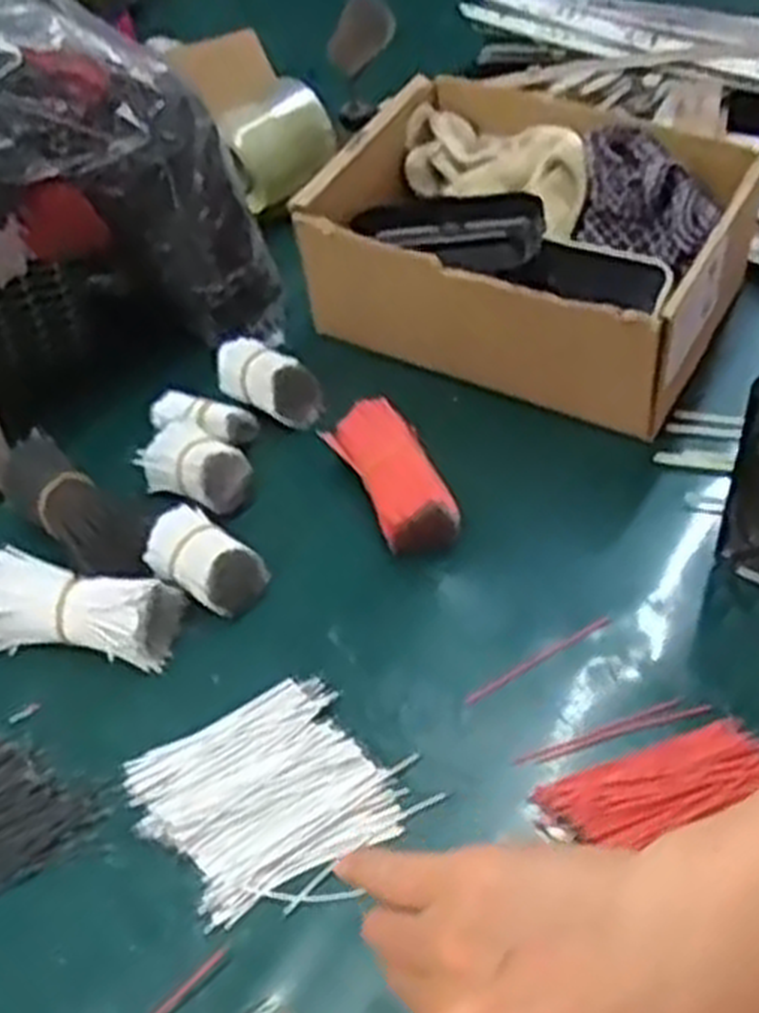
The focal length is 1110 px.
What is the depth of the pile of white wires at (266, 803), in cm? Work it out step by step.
Endpoints: (144, 838), (344, 730)
Physical size ≈ 9.5 cm
Size in the image = √((344 − 144)² + (838 − 730)²) = 227 px
Depth = focal length × physical size ÷ size in the image = 1110 × 9.5 ÷ 227 = 46.5 cm
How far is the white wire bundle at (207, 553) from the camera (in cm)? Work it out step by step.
Endpoints: (153, 523), (257, 601)
Physical size ≈ 6.2 cm
Size in the image = √((257 − 153)² + (601 − 523)²) = 130 px
Depth = focal length × physical size ÷ size in the image = 1110 × 6.2 ÷ 130 = 52.9 cm
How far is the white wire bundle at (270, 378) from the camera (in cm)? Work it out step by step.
Endpoints: (216, 354), (323, 409)
Physical size ≈ 6.6 cm
Size in the image = √((323 − 216)² + (409 − 354)²) = 120 px
Depth = focal length × physical size ÷ size in the image = 1110 × 6.6 ÷ 120 = 61.0 cm
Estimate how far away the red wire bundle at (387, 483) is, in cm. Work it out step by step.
Endpoints: (354, 404), (443, 547)
Physical size ≈ 8.6 cm
Size in the image = √((443 − 354)² + (547 − 404)²) = 168 px
Depth = focal length × physical size ÷ size in the image = 1110 × 8.6 ÷ 168 = 56.8 cm
